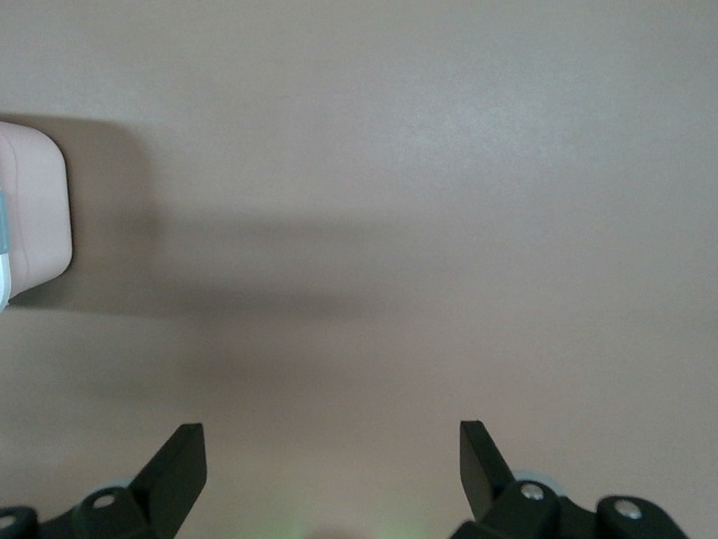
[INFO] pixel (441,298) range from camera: 22.1 in
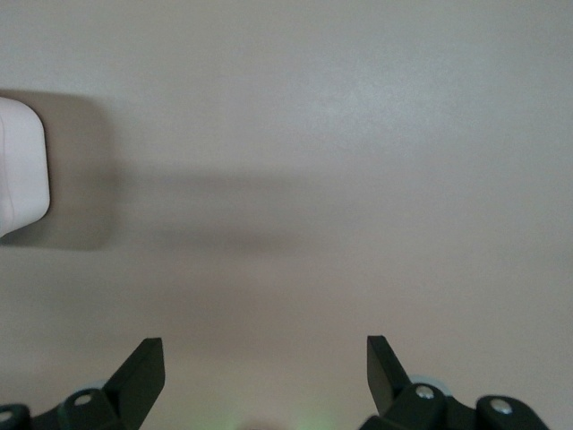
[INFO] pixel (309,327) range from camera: 23.8 in
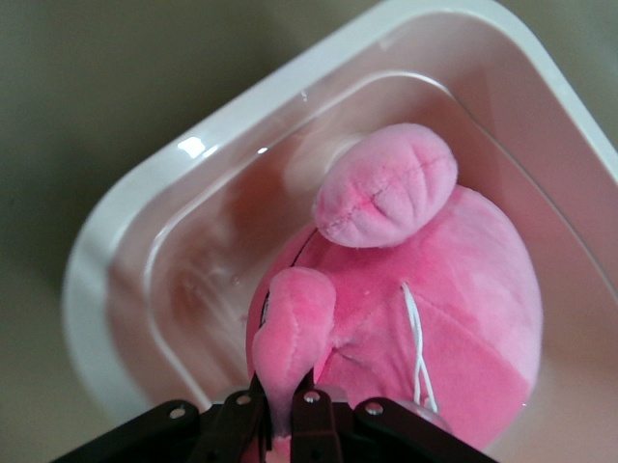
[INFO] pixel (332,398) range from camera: 4.8 in
